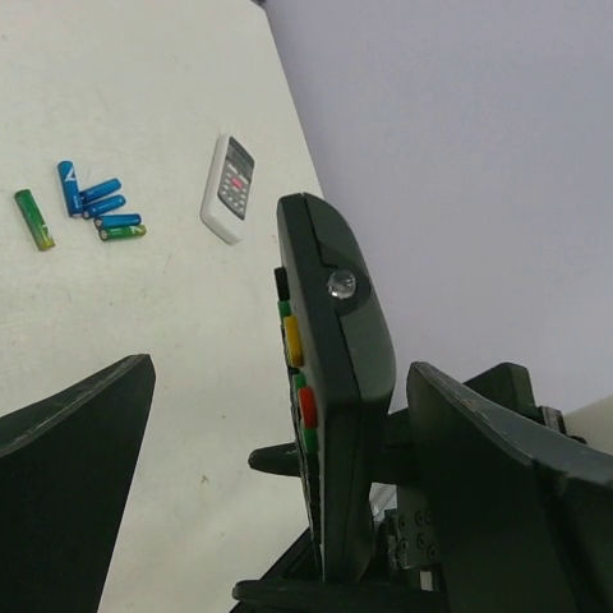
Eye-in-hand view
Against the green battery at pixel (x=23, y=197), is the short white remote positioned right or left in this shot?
Right
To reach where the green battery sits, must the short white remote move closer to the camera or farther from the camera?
Closer
